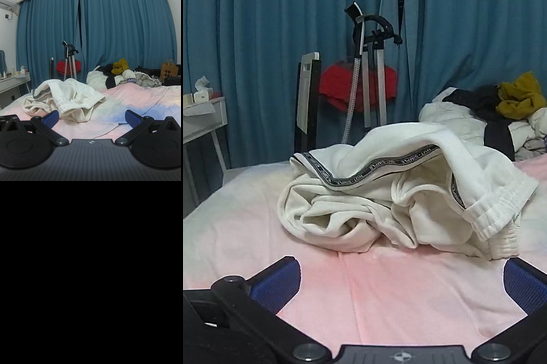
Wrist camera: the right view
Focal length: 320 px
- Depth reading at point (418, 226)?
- 16.5 inches
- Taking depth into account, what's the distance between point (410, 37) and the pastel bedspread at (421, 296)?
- 58.0 inches
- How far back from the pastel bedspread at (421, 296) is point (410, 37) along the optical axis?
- 46.0 inches
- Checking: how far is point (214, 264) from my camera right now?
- 15.9 inches
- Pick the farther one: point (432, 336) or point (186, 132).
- Point (186, 132)
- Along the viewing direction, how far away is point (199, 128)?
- 58.9 inches
